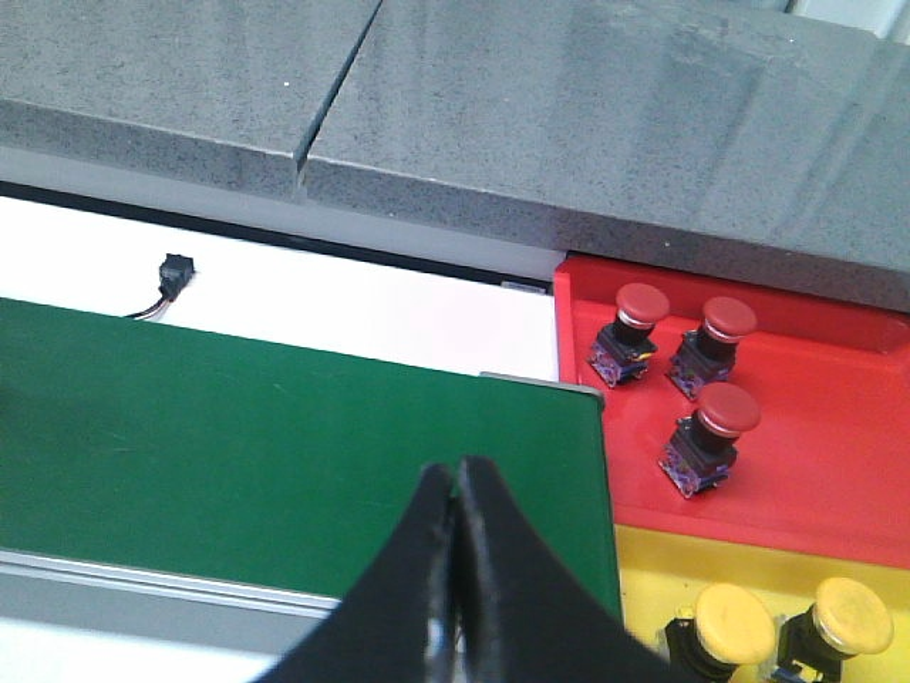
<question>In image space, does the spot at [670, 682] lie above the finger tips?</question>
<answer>No.</answer>
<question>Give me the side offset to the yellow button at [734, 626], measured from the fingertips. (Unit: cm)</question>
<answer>Just about 13 cm right.</answer>
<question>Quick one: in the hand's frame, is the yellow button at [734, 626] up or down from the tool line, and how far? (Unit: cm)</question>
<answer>You'd move 18 cm down.</answer>
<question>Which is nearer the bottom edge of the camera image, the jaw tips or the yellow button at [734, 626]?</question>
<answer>The yellow button at [734, 626] is closer to the bottom edge than the jaw tips.</answer>
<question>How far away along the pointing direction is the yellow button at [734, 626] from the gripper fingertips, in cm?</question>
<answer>The yellow button at [734, 626] is 16 cm ahead.</answer>
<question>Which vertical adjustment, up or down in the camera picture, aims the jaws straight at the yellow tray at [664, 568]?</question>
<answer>That's a move down.</answer>
